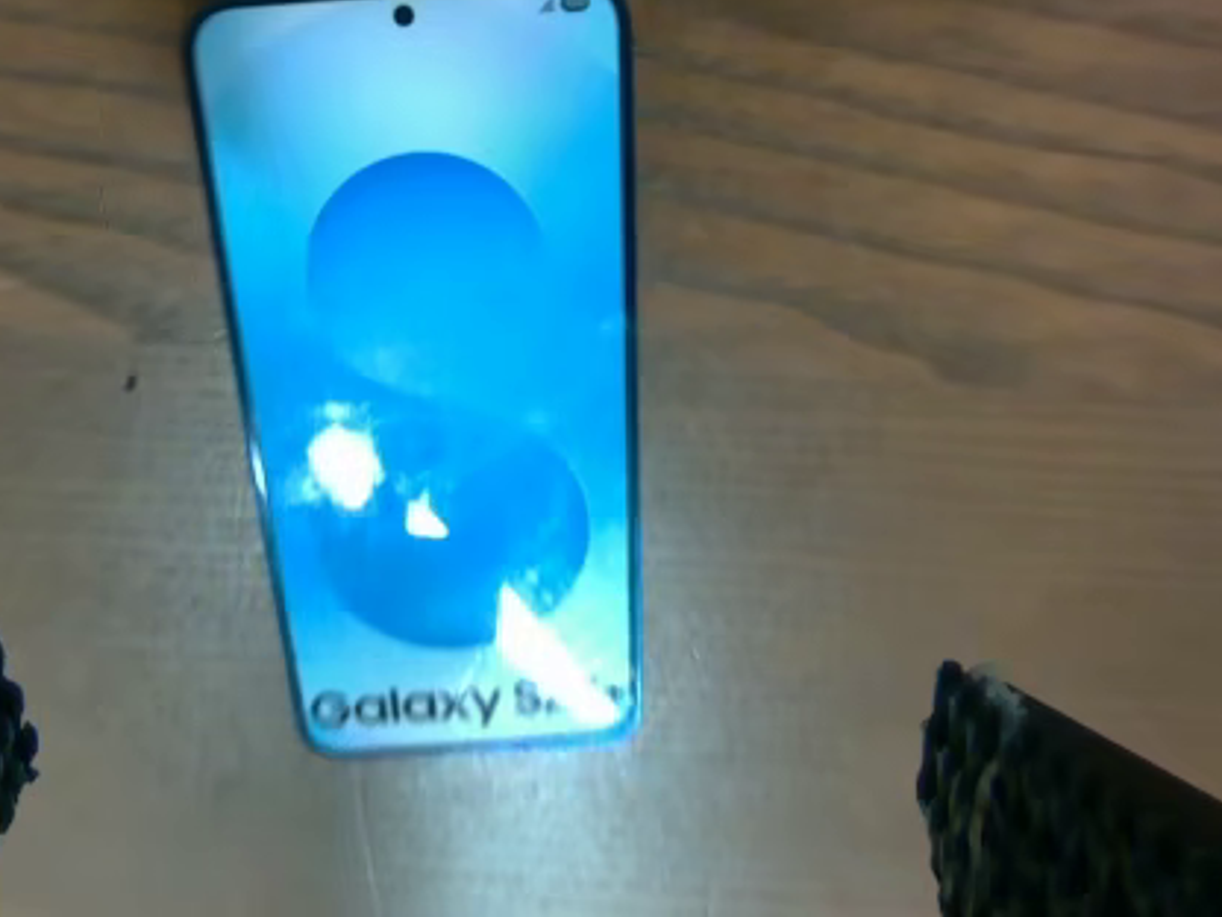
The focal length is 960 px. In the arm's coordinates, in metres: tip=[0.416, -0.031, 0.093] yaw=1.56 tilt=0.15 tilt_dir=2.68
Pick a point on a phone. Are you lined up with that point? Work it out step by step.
Phone: at (409, 110)
Spot straight below the gripper: (445, 414)
Offset right in the picture ≈ -0.007 m
Offset up in the picture ≈ 0.055 m
Picture right, in the arm's axes = (cos(yaw), sin(yaw)) = (cos(1.56), sin(1.56)) = (0.011, 1.000)
Picture up, in the arm's axes = (-sin(yaw), cos(yaw)) = (-1.000, 0.011)
Move = offset right × picture right + offset up × picture up = -0.007 × (0.011, 1.000) + 0.055 × (-1.000, 0.011) = (-0.055, -0.006) m
Target = tip + move = (0.416, -0.031) + (-0.055, -0.006) = (0.361, -0.037) m
Distance to move = √((-0.055)² + (-0.006)²) = 0.055 m
Lined up (within 0.02 m)? 0.055 ≥ 0.02, so no
